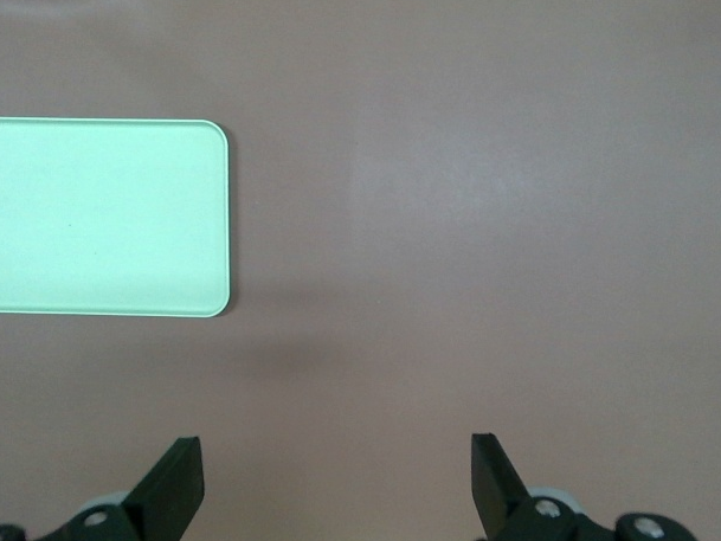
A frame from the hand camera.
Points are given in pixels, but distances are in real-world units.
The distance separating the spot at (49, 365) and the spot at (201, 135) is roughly 39.6 cm.
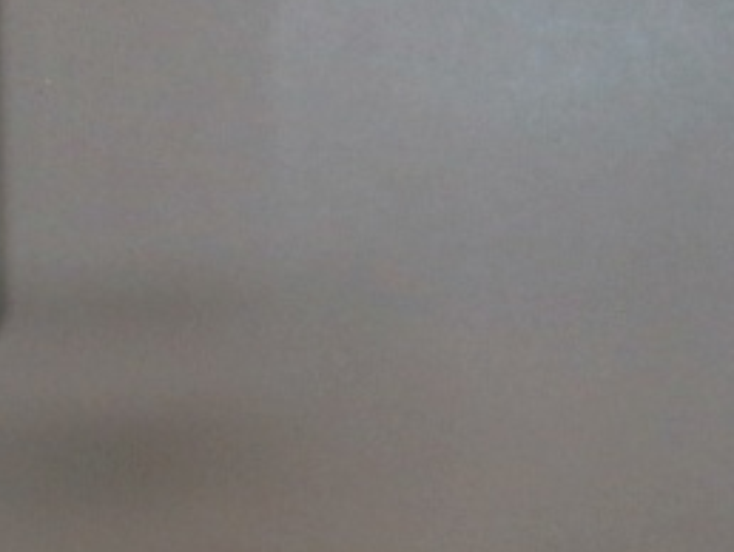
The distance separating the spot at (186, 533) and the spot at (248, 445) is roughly 6.5 cm.
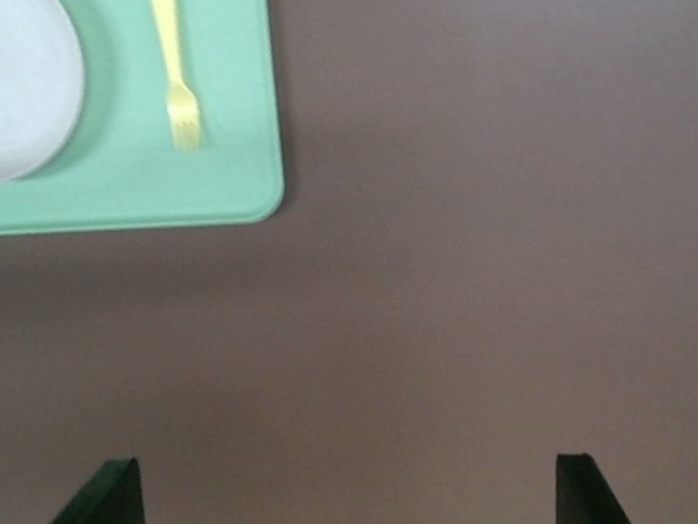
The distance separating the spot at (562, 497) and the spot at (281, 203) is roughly 49.1 cm.
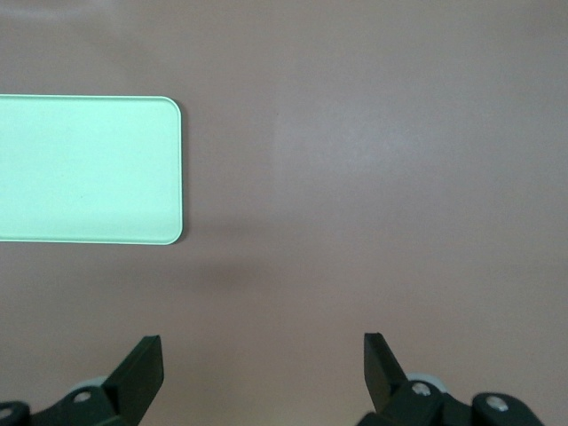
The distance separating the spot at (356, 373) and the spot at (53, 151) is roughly 69.9 cm.
